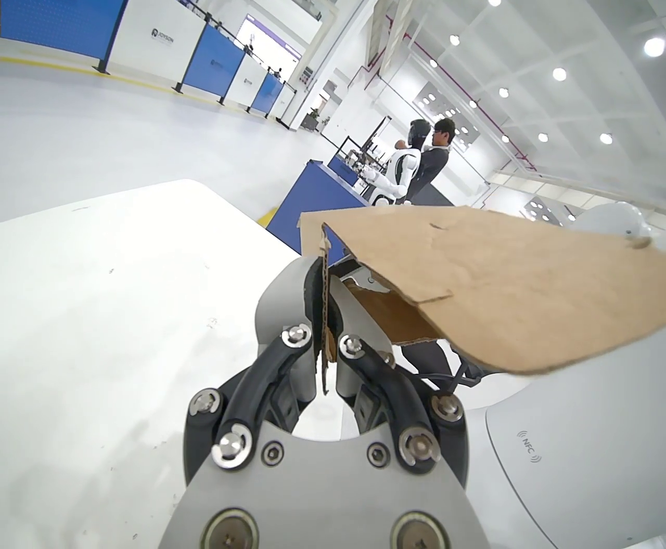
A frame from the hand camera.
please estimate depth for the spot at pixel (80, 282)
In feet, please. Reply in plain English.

Along the camera's viewing axis, the spot at pixel (80, 282) is 1.1 ft out.

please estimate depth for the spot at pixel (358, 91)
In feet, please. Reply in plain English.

Along the camera's viewing axis, the spot at pixel (358, 91) is 20.8 ft out.

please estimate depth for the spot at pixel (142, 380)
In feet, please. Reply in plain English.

Along the camera's viewing axis, the spot at pixel (142, 380) is 1.0 ft out.

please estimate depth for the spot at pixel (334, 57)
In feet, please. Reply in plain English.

Along the camera's viewing axis, the spot at pixel (334, 57) is 17.3 ft out.

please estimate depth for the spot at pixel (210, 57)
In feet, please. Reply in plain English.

Along the camera's viewing axis, the spot at pixel (210, 57) is 12.2 ft out.

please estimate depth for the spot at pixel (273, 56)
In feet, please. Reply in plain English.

Along the camera's viewing axis, the spot at pixel (273, 56) is 17.4 ft out.

